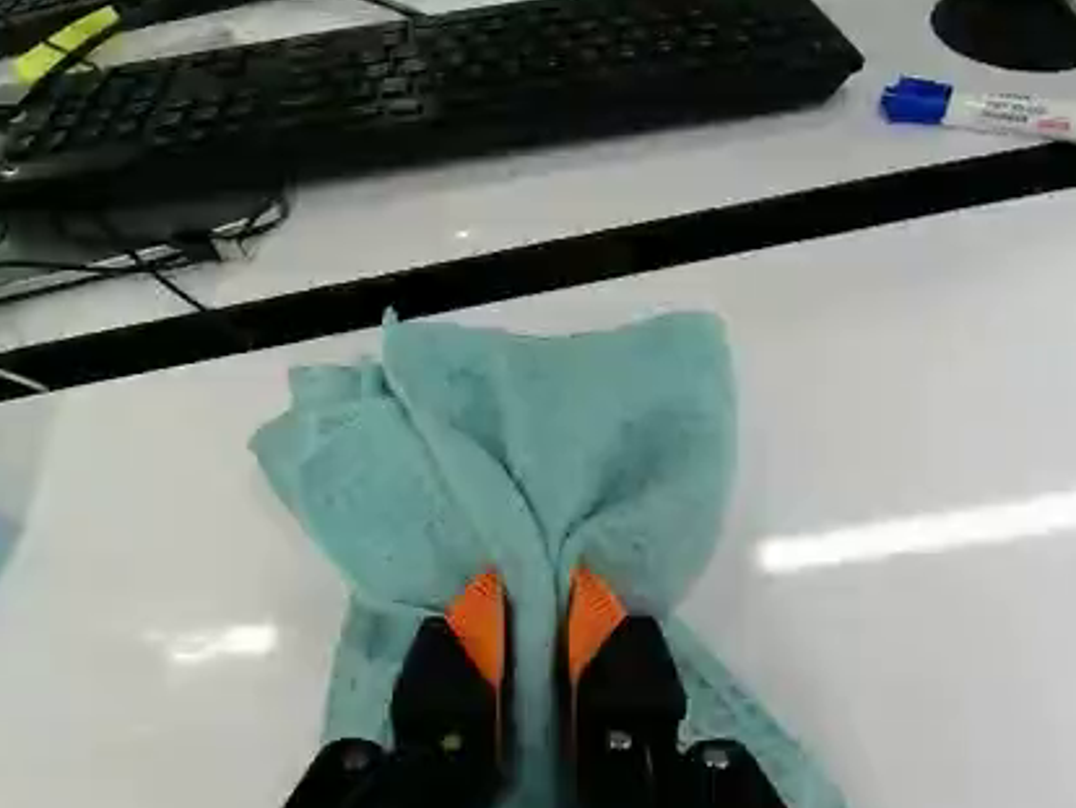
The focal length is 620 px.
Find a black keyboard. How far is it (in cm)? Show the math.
Pixel: (648, 55)
Edge pixels: (3, 150), (837, 30)
Span in pixels = sqrt((837 - 3)^2 + (150 - 30)^2) = 843 px
True span: about 42.7 cm
Distance from the camera = focal length * true span / span in pixels = 620 * 42.7 / 843 = 31.4 cm
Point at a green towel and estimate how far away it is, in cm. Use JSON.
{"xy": [521, 455], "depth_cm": 17.4}
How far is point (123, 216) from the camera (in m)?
0.31
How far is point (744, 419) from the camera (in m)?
0.24
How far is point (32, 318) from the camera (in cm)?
30.6
